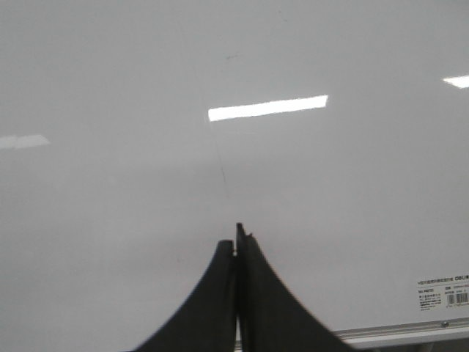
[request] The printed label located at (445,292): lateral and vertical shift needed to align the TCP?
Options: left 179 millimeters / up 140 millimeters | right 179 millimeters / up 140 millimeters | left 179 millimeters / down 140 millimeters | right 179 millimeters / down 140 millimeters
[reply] right 179 millimeters / down 140 millimeters
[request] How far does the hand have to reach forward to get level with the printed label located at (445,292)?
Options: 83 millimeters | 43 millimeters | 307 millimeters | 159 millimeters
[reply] 159 millimeters
